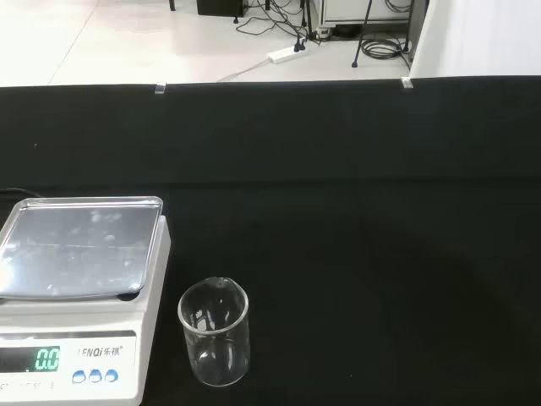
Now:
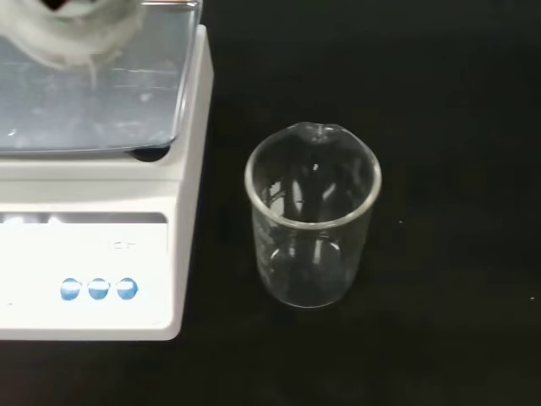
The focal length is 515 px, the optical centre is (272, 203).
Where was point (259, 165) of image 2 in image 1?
[186, 301]
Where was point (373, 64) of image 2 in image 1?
[272, 232]
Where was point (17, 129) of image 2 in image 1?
[52, 285]
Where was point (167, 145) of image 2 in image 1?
[138, 291]
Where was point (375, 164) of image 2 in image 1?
[245, 297]
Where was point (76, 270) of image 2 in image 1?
[82, 365]
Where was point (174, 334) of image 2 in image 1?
[139, 402]
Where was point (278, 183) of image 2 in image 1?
[200, 311]
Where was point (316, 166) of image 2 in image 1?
[221, 300]
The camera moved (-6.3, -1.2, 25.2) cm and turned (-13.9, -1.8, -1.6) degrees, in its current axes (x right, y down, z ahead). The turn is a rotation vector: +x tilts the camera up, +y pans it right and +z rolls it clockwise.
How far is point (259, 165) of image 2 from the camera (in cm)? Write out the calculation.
Match in image 1: (186, 301)
Lens distortion: small
Corrected for the turn = (186, 301) rotated by (13.9, 1.8, 1.6) degrees = (203, 173)
Disparity in x = 203 − 259 = -56 px
Pixels from centre = 203 − 272 = -69 px
Depth = (focal length × move right − pixels from centre × move ahead) ÷ disparity = (515 × (-6.3) − (-69) × 25.2) ÷ (-56) = (-3244.5 − (-1738.8)) ÷ (-56) = -1505.7 ÷ (-56) = 26.9 cm
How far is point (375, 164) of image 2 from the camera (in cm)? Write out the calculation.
Match in image 1: (245, 297)
Lens distortion: small
Corrected for the turn = (245, 297) rotated by (13.9, 1.8, 1.6) degrees = (261, 170)
Disparity in x = 261 − 375 = -114 px
Pixels from centre = 261 − 272 = -11 px
Depth = (focal length × move right − pixels from centre × move ahead) ÷ disparity = (515 × (-6.3) − (-11) × 25.2) ÷ (-114) = (-3244.5 − (-277.2)) ÷ (-114) = -2967.3 ÷ (-114) = 26.0 cm
